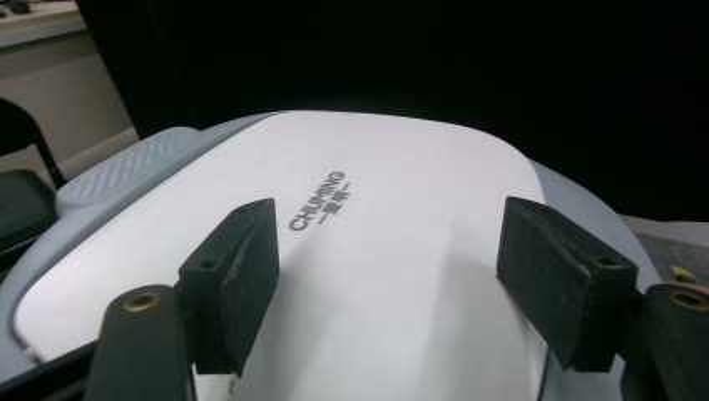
Is the spot at pixel (62, 167) out past 1 m from the camera? (Y/N) -> Y
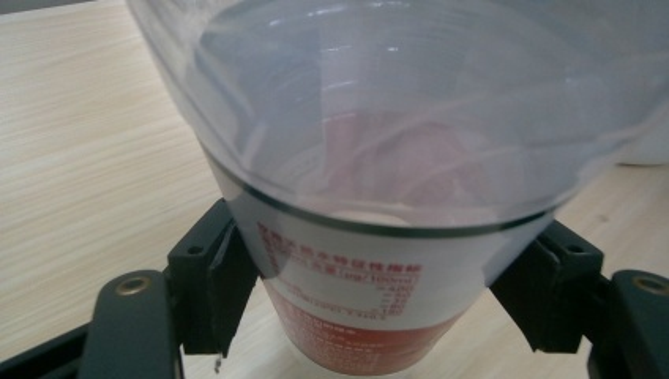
Is the spot at pixel (158, 127) out past 0.1 m from the camera? (Y/N) -> Y
